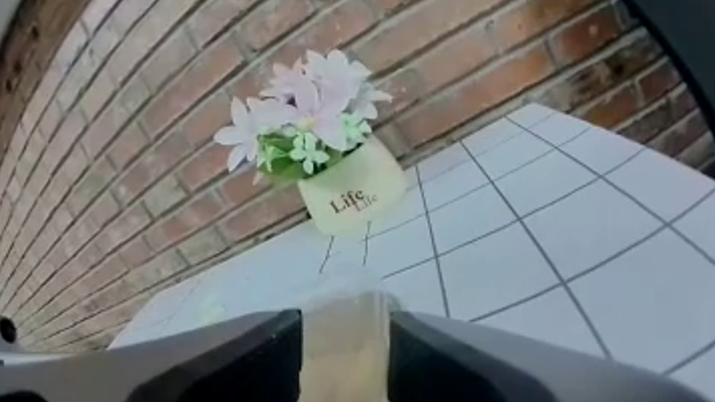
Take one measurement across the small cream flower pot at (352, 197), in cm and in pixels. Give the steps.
True size ≈ 11.6 cm
Edge pixels: (312, 216), (398, 165)
Apparent size = √((398 - 312)² + (216 - 165)²) = 100 px
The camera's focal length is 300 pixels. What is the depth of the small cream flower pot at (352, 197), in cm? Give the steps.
Depth = focal length · true size / apparent size = 300 · 11.6 / 100 = 34.8 cm
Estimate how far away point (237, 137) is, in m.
0.281
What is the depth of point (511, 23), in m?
0.352
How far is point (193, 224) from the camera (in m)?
0.544
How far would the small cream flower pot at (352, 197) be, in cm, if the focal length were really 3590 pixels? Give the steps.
Depth = focal length · true size / apparent size = 3590 · 11.6 / 100 = 416.4 cm
